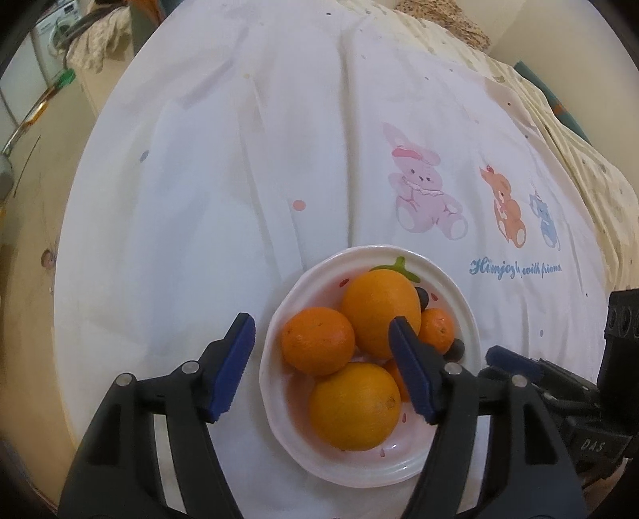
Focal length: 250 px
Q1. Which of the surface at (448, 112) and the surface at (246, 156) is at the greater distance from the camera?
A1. the surface at (448, 112)

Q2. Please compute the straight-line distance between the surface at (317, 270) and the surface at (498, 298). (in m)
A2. 0.226 m

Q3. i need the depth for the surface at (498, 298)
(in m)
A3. 0.234 m

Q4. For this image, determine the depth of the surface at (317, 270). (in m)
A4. 0.171 m

